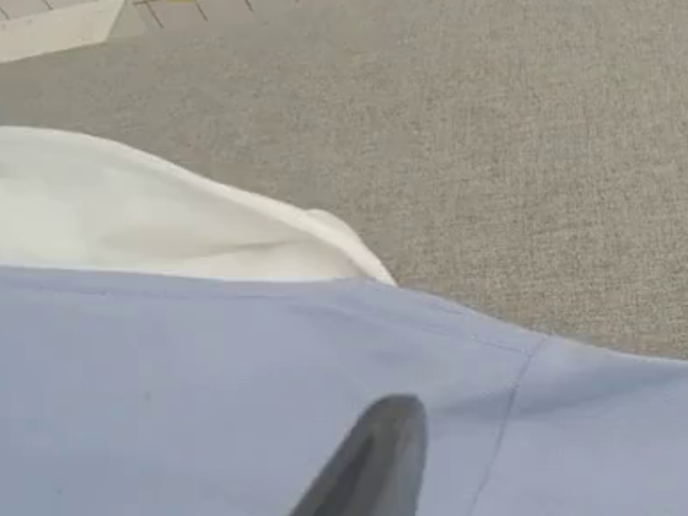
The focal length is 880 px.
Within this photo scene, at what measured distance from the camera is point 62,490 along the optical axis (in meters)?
0.22

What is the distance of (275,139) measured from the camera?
12.80 inches

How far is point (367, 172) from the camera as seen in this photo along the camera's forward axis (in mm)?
294

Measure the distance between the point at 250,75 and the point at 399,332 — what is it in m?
0.18

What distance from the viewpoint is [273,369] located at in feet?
0.72

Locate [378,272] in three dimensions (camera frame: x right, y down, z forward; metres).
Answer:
(0.010, 0.004, 0.240)

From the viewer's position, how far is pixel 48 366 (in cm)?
24.2

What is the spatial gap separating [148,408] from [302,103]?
0.492ft

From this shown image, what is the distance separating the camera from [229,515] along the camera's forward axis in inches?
7.86

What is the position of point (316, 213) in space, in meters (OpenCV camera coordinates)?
(-0.006, -0.013, 0.274)

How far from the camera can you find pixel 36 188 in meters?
0.30

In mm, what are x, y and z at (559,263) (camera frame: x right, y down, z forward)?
(60, 1, 239)

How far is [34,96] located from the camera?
416 millimetres

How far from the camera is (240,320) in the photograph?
23.4 centimetres

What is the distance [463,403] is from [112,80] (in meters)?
0.26
